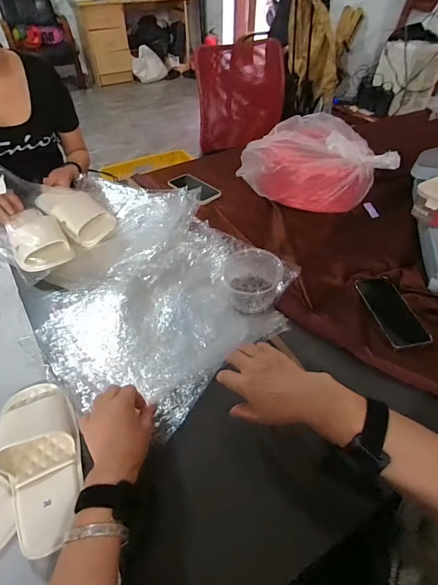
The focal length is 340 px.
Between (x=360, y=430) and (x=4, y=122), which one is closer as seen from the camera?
(x=360, y=430)

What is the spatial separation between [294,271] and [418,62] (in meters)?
2.346

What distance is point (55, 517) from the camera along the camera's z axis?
0.417 meters

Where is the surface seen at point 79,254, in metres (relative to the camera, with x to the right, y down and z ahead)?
(-0.326, -0.088, 0.781)

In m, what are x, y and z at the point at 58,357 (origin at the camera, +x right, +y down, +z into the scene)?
(-0.280, 0.112, 0.587)

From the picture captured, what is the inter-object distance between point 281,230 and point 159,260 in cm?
31.8

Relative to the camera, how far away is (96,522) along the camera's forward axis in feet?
1.125

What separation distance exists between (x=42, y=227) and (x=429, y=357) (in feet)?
2.782

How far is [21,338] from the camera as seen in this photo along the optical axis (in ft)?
2.001

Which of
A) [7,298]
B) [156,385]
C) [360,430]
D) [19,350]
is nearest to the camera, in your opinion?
[360,430]

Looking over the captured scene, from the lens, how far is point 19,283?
0.730 meters

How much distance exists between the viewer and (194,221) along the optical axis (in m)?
0.802

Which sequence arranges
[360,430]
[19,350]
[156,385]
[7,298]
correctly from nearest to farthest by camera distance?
[360,430] < [156,385] < [19,350] < [7,298]

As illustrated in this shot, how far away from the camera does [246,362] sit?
434 millimetres

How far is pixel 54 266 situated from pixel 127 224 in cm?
20.0

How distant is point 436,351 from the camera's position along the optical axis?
1.969 ft

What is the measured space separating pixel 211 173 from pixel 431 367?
809 mm

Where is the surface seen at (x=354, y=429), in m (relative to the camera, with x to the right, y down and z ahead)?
(0.138, 0.139, 0.348)

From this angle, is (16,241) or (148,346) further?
(16,241)

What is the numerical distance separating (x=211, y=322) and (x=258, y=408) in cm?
26.3

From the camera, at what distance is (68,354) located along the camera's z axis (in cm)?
58.9

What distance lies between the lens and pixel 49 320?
0.643 m

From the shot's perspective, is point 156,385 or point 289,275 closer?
point 156,385
